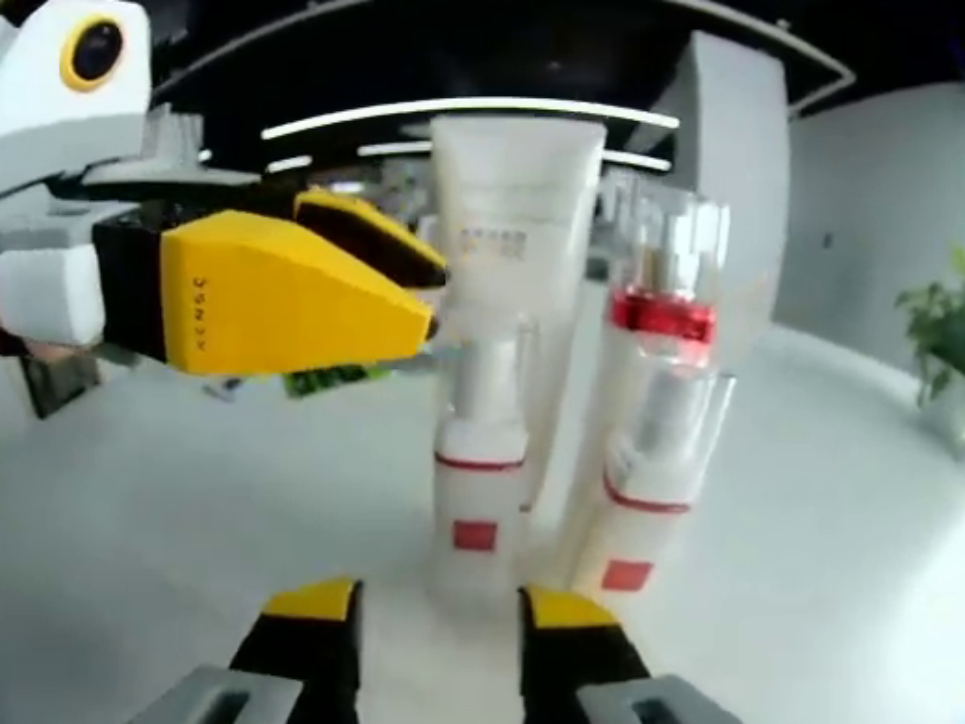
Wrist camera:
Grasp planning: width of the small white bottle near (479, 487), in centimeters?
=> About 2.7 cm
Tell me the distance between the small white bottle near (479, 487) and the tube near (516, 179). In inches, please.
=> About 4.0 in
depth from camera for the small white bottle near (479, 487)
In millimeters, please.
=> About 117 mm
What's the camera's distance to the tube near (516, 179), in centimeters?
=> About 11.4 cm
